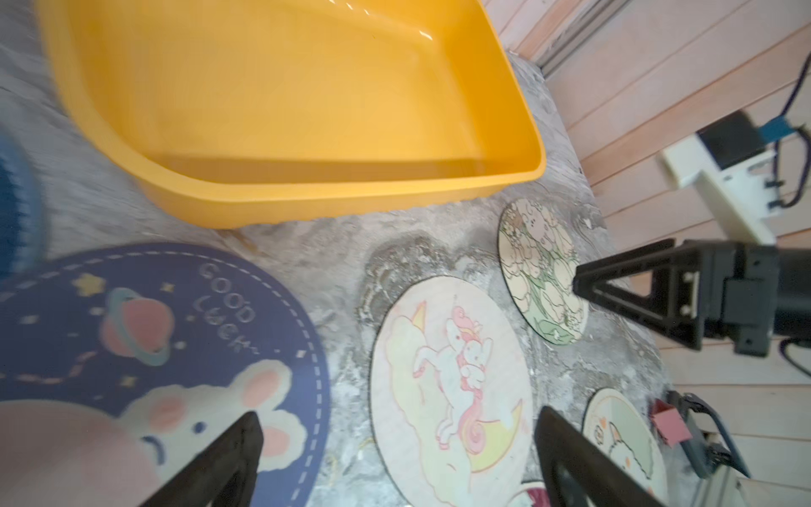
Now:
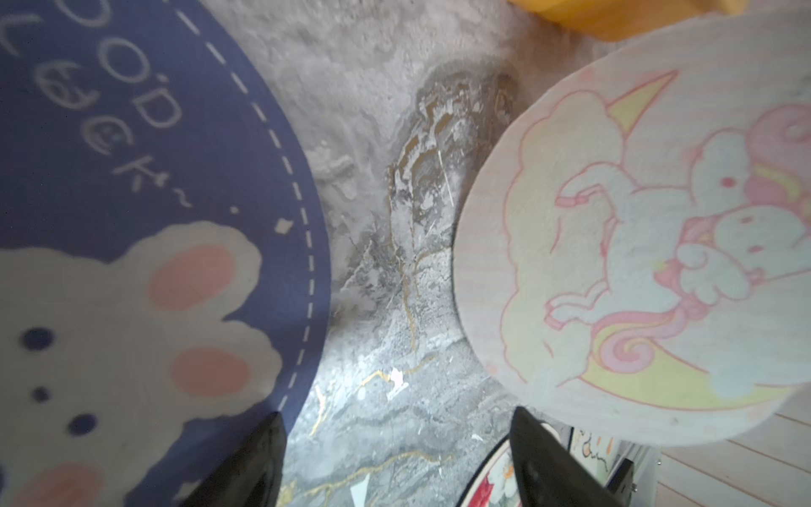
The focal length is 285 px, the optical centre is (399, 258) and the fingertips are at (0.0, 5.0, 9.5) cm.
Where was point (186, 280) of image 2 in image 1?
[257, 390]
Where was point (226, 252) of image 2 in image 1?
[274, 372]
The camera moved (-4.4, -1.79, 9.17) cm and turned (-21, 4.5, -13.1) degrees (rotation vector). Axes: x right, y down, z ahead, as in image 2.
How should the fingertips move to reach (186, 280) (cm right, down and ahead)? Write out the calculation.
Same point in image 1: (257, 390)
Lens distortion: small
Without the rotation = (257, 390) rotated by (21, -4.5, 13.1) degrees = (226, 245)
Shift in x = 226 - 186 = 40 px
Pixels from centre = 226 - 399 = -173 px
Depth = (focal length · move right - pixels from centre · move ahead) / shift = (285 · (-4.4) - (-173) · 9.17) / 40 = (-1254 - (-1586.41)) / 40 = 332.41 / 40 = 8.3 cm
Right of the camera = (x - centre x) · depth / focal length = (186 - 399) · 8.3 / 285 = -6.2 cm
Down from the camera = (y - centre y) · depth / focal length = (280 - 258) · 8.3 / 285 = 0.6 cm
Offset = (right, down, depth) - fingertips = (-6.2, 0.6, 8.3) - (0.0, 5.0, 9.5) = (-6.2, -4.4, -1.2) cm
Between the fingers? no
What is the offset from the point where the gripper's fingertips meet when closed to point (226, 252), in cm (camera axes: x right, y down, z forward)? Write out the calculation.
Same point in image 1: (274, 372)
Lens distortion: small, but non-square pixels can throw off triangulation
Depth ≈ 8.6 cm
Right of the camera = (x - centre x) · depth / focal length = (226 - 399) · 8.6 / 285 = -5.2 cm
Down from the camera = (y - centre y) · depth / focal length = (252 - 258) · 8.6 / 285 = -0.2 cm
Offset = (right, down, depth) - fingertips = (-5.2, -0.2, 8.6) - (0.0, 5.0, 9.5) = (-5.2, -5.2, -0.9) cm
Between the fingers? no
